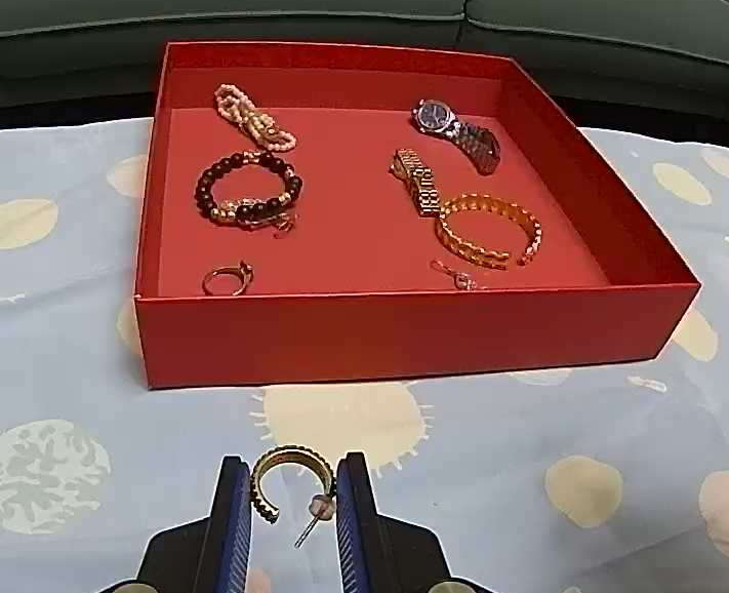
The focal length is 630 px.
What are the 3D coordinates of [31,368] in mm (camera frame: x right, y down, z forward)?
(-138, 30, 238)

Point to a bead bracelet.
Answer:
[247,192]

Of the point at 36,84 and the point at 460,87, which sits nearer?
the point at 460,87

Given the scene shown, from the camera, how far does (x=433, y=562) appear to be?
0.086 m

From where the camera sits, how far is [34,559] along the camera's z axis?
18.1cm

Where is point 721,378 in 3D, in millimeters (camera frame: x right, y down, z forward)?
(188, 40, 295)

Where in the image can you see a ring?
(227, 279)

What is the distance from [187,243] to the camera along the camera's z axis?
30.6 centimetres

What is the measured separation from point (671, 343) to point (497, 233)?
113 mm

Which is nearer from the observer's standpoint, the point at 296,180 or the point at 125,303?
the point at 125,303

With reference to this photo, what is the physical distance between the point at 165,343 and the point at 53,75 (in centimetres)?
77.3

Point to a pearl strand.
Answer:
(255, 120)

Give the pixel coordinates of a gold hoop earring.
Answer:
(281, 479)

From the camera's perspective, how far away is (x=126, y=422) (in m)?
0.229

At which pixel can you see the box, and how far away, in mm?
(399, 341), 246 mm

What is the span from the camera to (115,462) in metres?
0.215

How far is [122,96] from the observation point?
0.981m

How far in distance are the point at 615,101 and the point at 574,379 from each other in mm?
989

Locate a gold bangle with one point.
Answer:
(488,230)

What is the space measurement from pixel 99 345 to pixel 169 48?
21.4 centimetres

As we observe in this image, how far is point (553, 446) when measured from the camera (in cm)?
25.0

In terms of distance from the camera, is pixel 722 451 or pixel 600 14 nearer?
pixel 722 451

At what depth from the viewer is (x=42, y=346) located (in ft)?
0.812
